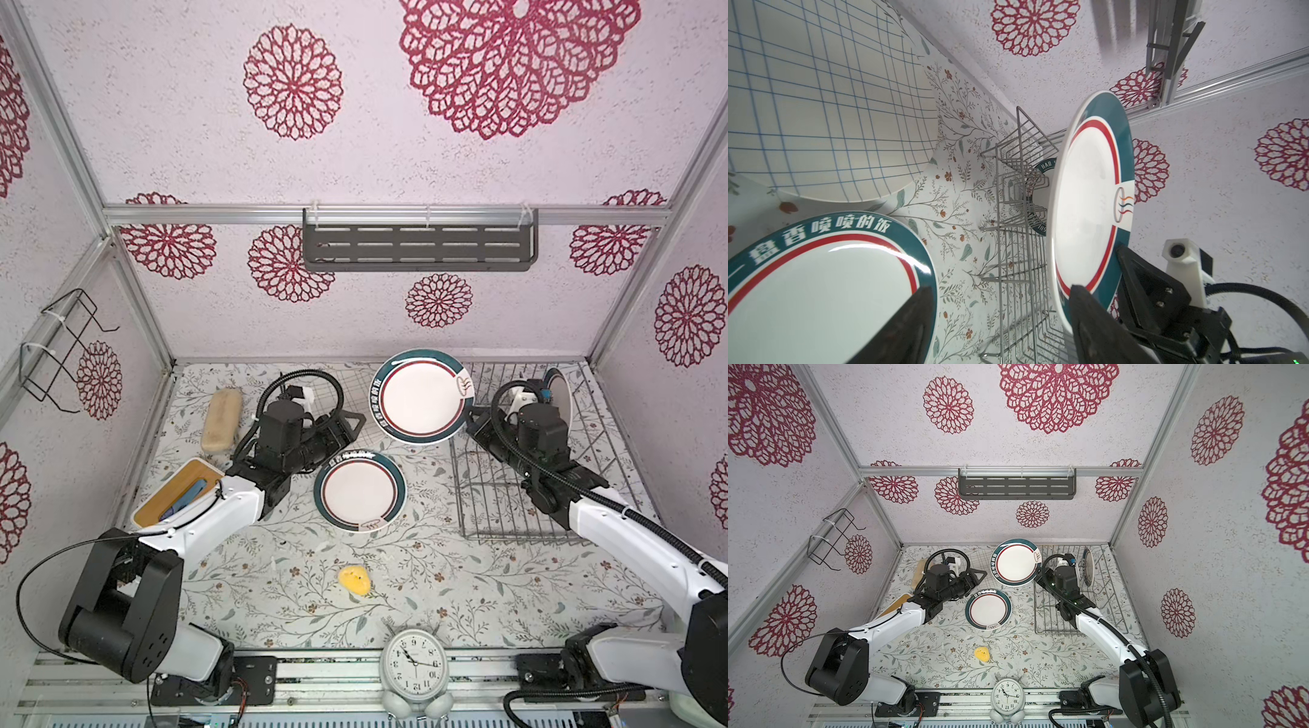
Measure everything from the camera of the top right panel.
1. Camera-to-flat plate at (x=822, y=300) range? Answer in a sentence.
The camera is 18.1 cm from the flat plate at (x=822, y=300).
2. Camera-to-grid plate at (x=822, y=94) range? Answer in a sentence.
The camera is 20.7 cm from the grid plate at (x=822, y=94).
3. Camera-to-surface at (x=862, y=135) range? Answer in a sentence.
The camera is 23.3 cm from the surface at (x=862, y=135).
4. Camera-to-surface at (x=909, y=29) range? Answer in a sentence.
The camera is 32.6 cm from the surface at (x=909, y=29).
